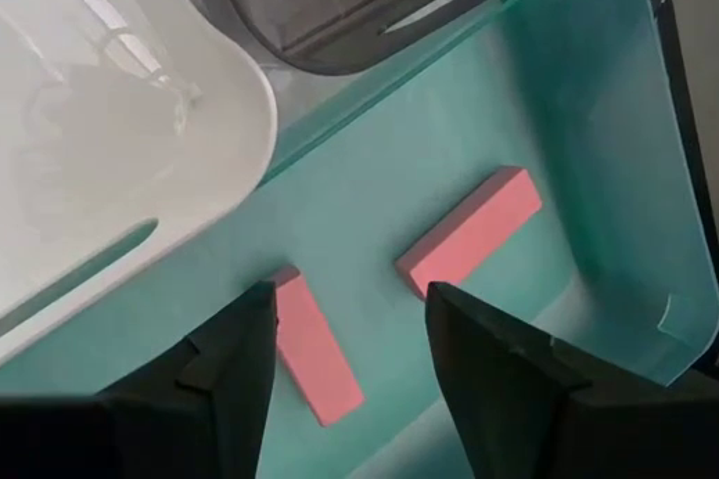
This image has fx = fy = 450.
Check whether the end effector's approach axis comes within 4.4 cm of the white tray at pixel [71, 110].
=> no
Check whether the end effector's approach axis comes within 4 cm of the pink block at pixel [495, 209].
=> no
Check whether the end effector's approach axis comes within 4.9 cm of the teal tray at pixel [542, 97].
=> no
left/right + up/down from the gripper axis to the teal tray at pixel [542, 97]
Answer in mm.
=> right 99 mm and up 40 mm
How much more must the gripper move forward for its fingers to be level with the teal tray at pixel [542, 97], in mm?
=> 119 mm
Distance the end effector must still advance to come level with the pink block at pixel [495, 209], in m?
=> 0.104 m
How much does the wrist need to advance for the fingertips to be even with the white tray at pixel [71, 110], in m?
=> 0.066 m
